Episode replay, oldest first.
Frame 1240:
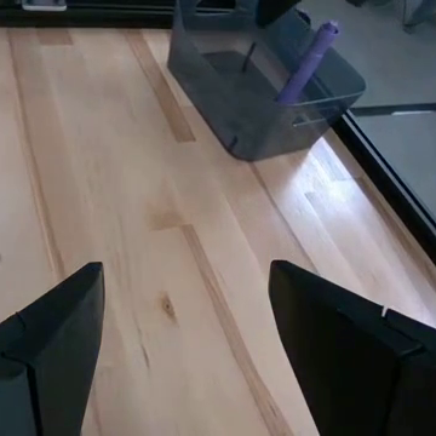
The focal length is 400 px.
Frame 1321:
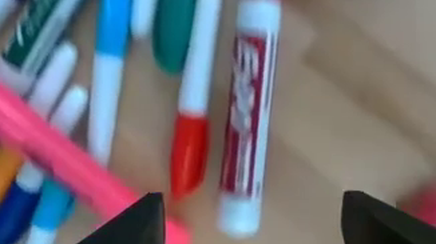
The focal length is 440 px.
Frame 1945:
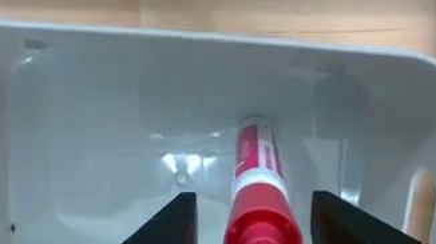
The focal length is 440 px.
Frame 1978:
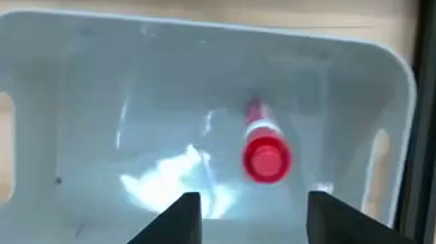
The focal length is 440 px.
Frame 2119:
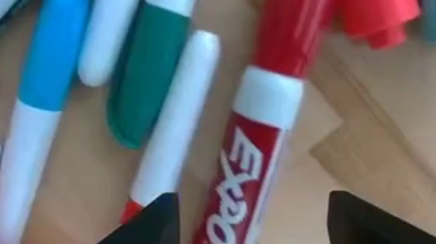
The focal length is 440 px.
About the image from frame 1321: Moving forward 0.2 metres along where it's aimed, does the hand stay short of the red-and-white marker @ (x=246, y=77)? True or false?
False

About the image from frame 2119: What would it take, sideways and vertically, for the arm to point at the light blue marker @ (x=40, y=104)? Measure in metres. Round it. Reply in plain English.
Just 0.06 metres left and 0.02 metres up.

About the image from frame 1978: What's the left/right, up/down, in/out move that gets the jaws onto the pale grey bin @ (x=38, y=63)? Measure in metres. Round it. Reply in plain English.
The move is 0.11 metres left, 0.01 metres up and 0.15 metres forward.

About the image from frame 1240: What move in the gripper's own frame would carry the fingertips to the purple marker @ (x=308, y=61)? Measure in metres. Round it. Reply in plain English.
It needs 0.13 metres right, 0.06 metres up and 0.30 metres forward.

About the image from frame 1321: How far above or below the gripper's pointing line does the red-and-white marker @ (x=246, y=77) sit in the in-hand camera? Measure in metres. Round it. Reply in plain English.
0.02 metres up.

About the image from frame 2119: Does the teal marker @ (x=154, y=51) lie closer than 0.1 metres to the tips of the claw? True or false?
True

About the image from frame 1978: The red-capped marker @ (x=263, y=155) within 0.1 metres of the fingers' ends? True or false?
True

